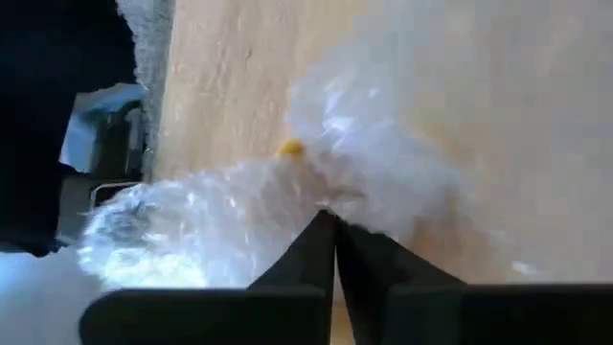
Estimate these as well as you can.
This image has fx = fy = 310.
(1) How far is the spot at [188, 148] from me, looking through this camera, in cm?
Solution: 23 cm
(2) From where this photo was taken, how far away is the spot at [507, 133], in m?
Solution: 0.18 m
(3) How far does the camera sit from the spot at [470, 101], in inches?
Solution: 7 in
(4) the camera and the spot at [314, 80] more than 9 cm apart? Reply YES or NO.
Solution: YES
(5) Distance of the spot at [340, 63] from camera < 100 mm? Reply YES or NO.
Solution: NO
